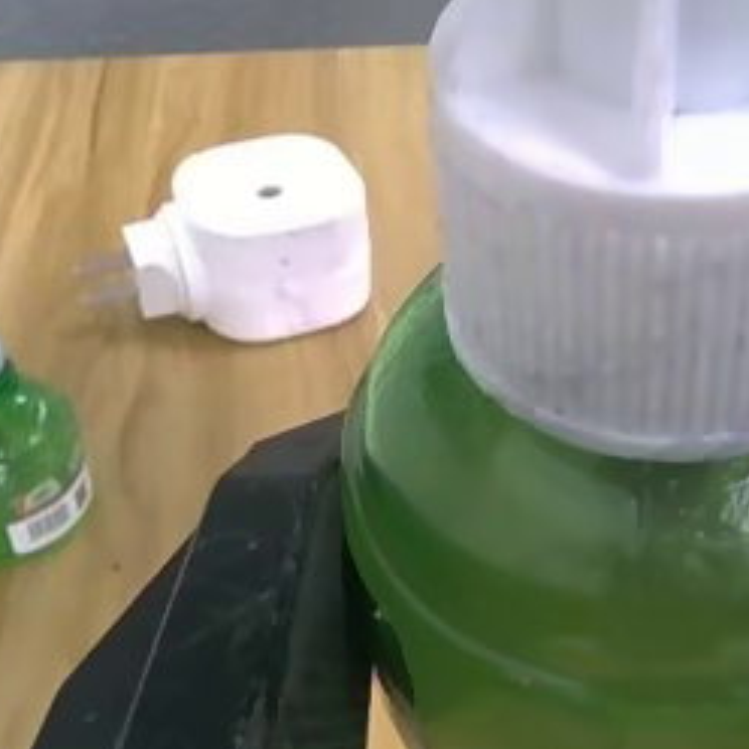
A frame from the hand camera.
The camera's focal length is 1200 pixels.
To slide the heater toward the round green bottle near <650, 629>, which way do I push it, right or left, from the camera's view? Answer: right
If the robot finishes with the round green bottle near <650, 629> and moves on to the heater, is its sideways motion in the image to the right or left? Answer: left
If someone said the heater is nearer the camera than the round green bottle near <650, 629>, would they be right or wrong? Answer: wrong
Would a student be correct in claiming the camera is closer to the heater than to the round green bottle near <650, 629>? Answer: no
